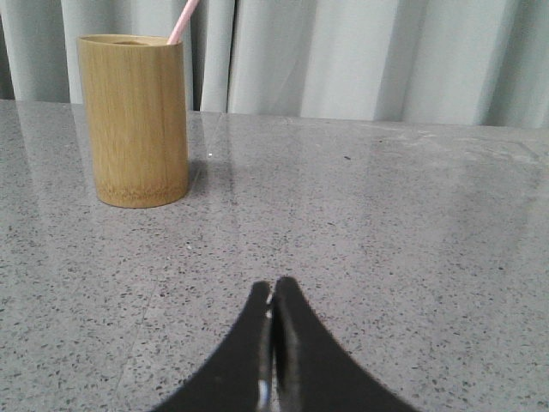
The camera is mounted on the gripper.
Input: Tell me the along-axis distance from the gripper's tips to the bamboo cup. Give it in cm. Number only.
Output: 21.4
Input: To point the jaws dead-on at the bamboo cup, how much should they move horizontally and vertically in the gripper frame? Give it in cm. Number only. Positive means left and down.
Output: 10.6, -1.4
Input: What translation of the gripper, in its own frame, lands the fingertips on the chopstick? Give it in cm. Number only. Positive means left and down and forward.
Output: 7.6, -8.2, 26.6
